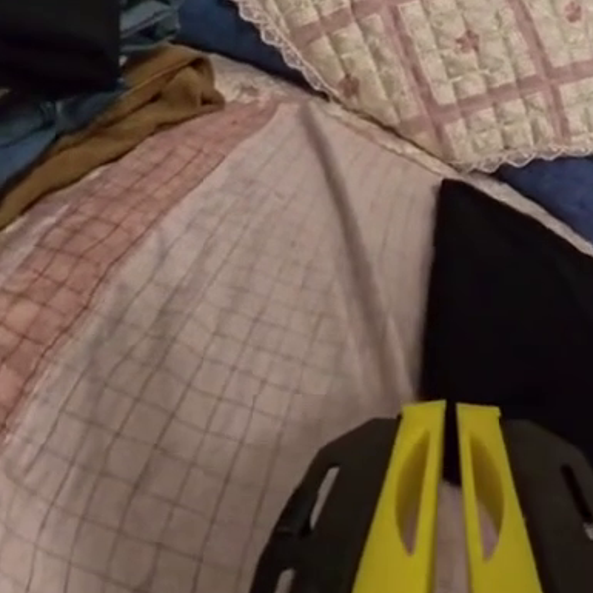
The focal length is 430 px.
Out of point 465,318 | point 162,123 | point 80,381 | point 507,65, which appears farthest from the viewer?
point 507,65

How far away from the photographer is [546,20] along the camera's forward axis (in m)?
0.660

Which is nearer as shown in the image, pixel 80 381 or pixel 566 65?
pixel 80 381

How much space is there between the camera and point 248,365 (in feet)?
1.176

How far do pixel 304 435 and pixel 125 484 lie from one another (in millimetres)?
135

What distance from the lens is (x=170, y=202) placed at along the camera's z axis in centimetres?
48.0

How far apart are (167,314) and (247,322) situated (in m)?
0.069

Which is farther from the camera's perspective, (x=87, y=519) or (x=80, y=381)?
(x=80, y=381)

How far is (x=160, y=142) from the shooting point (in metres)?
0.562

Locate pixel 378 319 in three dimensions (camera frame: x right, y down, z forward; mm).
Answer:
(78, 21, 418)

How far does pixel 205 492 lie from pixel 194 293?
17.9 centimetres

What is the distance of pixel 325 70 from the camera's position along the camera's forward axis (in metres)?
0.796

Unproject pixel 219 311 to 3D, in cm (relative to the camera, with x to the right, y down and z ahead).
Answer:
(-6.7, 1.2, 39.1)

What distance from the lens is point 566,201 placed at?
802 millimetres

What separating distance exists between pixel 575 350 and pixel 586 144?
1.628ft

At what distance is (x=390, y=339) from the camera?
0.394 meters

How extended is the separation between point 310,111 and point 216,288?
1.474 feet

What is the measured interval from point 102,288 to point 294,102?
1.769ft

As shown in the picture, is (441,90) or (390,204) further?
(441,90)

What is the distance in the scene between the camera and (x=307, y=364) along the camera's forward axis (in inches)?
14.59

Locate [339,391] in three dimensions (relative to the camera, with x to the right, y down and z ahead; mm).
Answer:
(34, 78, 354)

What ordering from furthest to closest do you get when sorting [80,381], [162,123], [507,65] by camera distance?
[507,65] > [162,123] > [80,381]

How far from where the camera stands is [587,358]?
0.450 meters
